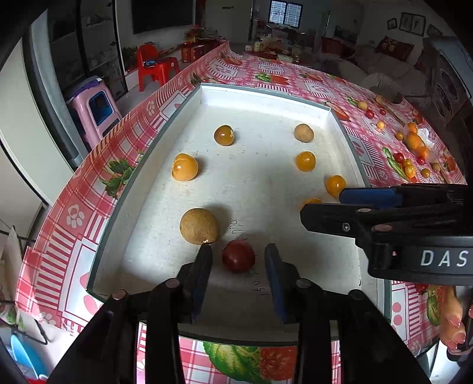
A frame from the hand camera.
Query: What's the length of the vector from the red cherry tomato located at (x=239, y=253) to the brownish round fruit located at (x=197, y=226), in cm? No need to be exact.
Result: 3 cm
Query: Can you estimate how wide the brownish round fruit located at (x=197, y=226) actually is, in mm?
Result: 26 mm
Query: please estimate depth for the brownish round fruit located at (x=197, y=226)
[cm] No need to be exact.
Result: 12 cm
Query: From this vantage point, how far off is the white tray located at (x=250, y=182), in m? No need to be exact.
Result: 0.17 m
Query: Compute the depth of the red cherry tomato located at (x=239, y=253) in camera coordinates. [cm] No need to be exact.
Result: 11 cm
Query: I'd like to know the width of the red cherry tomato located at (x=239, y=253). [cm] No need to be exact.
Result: 2 cm
